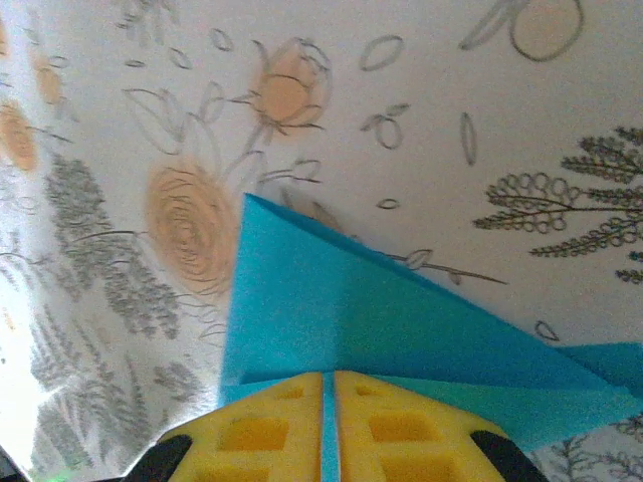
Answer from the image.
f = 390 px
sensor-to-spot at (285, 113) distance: 0.085 m
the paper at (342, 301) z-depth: 0.089 m
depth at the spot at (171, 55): 0.098 m
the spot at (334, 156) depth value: 0.081 m
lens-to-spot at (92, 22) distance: 0.111 m
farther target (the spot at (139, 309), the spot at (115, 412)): the spot at (115, 412)
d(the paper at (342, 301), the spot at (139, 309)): 0.095 m
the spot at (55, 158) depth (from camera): 0.148 m
